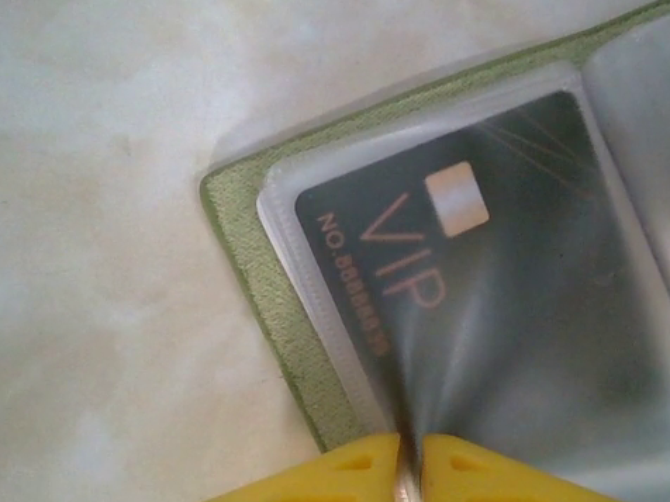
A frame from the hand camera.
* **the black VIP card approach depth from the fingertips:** 0.017 m.
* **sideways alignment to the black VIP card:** Right 0.009 m.
